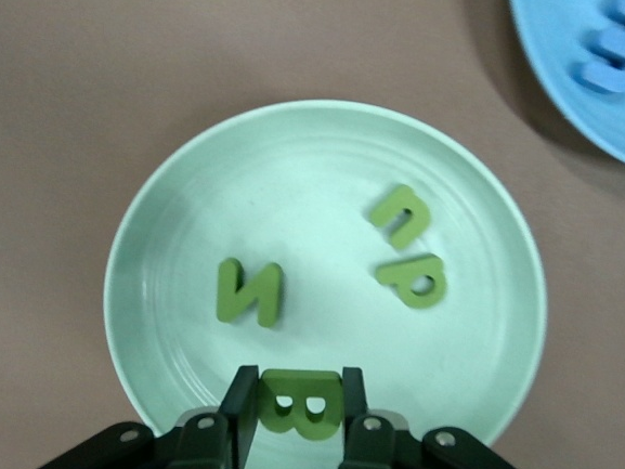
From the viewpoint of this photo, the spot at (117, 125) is 19.7 centimetres away.
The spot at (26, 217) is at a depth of 20.9 centimetres.
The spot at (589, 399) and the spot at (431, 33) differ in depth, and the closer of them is the spot at (431, 33).
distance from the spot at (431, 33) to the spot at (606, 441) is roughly 22.9 centimetres
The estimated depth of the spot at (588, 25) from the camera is 17.5 centimetres.
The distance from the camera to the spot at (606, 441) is 21.8 centimetres.
